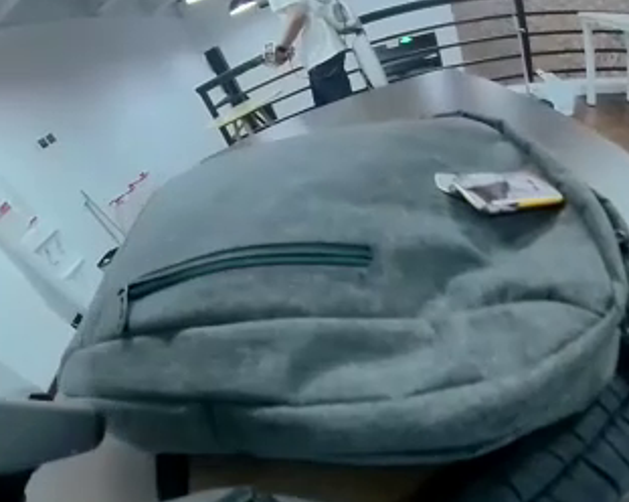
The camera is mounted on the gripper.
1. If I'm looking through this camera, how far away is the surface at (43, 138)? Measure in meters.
I'd say 2.144 meters.
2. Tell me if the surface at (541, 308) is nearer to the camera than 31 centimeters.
Yes
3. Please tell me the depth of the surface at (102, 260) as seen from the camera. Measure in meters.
About 2.314 meters from the camera.
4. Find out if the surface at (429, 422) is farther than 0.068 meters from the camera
Yes
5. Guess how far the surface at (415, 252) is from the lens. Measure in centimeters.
Roughly 17.5 centimeters from the viewpoint.
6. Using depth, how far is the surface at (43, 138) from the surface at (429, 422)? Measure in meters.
About 3.383 meters, straight-line.
